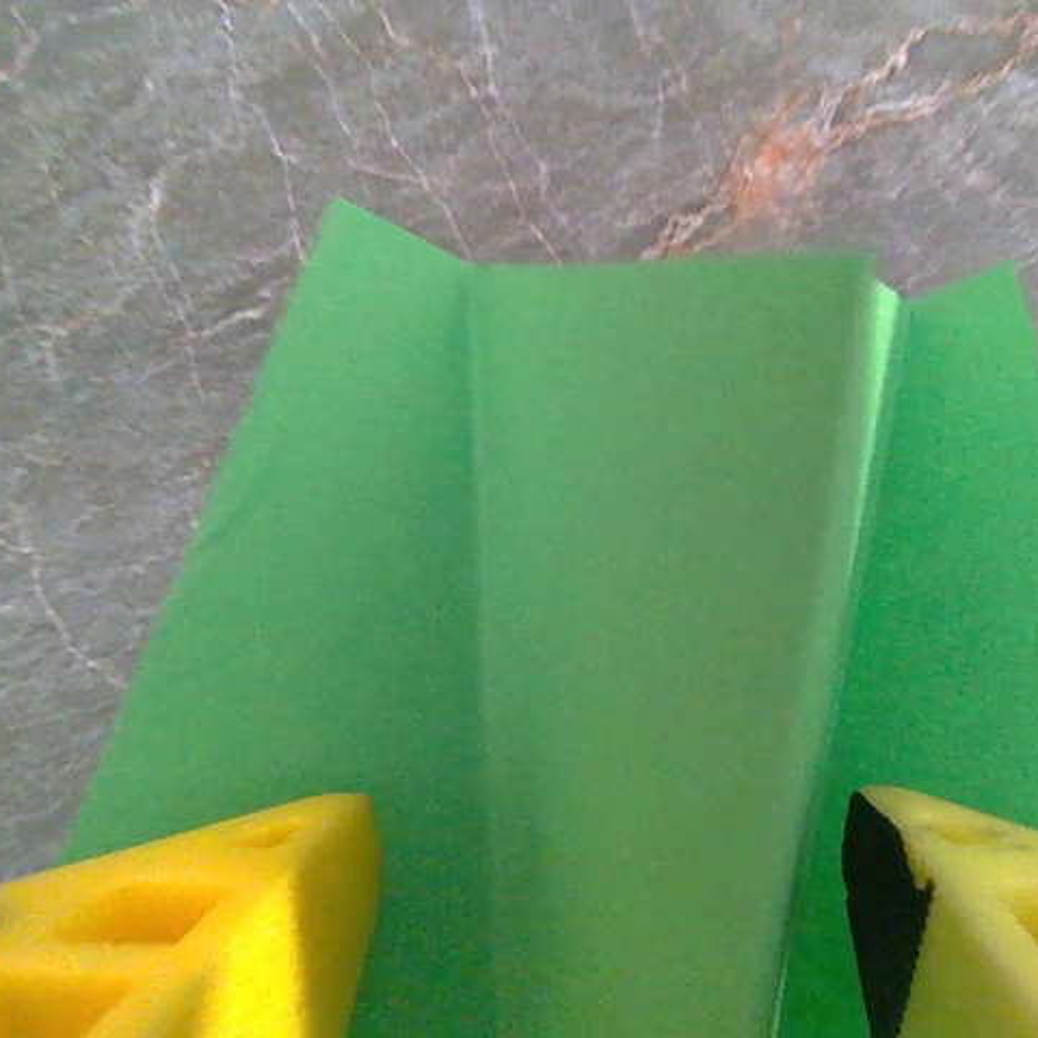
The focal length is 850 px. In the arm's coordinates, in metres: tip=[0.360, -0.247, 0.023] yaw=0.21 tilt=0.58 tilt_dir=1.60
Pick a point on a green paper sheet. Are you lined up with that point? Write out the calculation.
Green paper sheet: at (535, 582)
Spot straight below the gripper: (594, 825)
Gap right in the picture ≈ -0.006 m
Gap up in the picture ≈ 0.028 m
Picture right, in the arm's axes = (cos(yaw), sin(yaw)) = (cos(0.21), sin(0.21)) = (0.978, 0.208)
Picture up, in the arm's axes = (-sin(yaw), cos(yaw)) = (-0.208, 0.978)
Move = gap right × picture right + gap up × picture up = -0.006 × (0.978, 0.208) + 0.028 × (-0.208, 0.978) = (-0.012, 0.026) m
Goal = tip + move = (0.360, -0.247) + (-0.012, 0.026) = (0.348, -0.221) m
Length of the move = √((-0.012)² + 0.026²) = 0.029 m
Lined up (within 0.02 m)? 0.029 ≥ 0.02, so no
